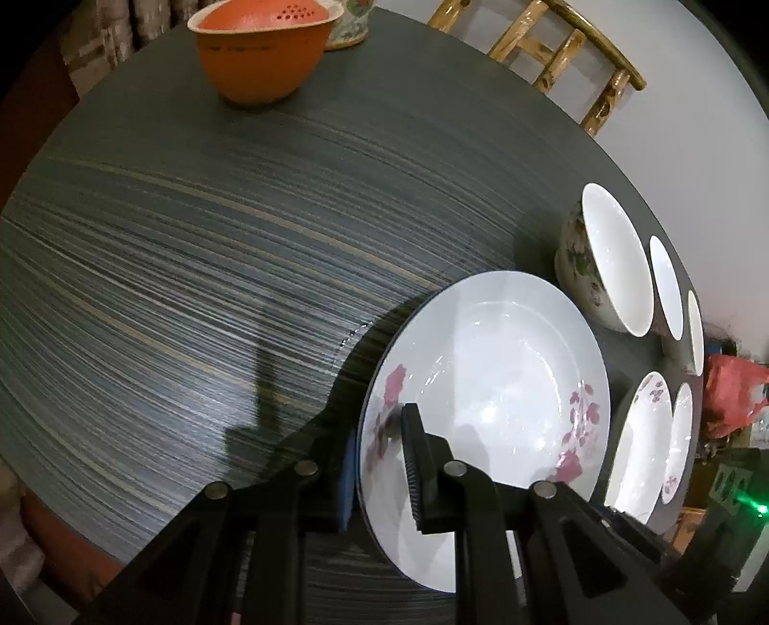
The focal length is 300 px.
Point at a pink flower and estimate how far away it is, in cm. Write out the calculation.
Pixel: (393, 382)
Edges: (387, 408), (399, 364)
Apparent size = sqrt((399 - 387)^2 + (408 - 364)^2) = 46 px
Actual size ≈ 1.8 cm
Distance from the camera = focal length * actual size / apparent size = 300 * 1.8 / 46 = 11.7 cm
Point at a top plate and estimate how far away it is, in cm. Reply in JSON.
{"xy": [500, 363], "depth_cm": 15.0}
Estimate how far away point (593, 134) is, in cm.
34.3
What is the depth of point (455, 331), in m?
0.134
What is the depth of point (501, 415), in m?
0.150
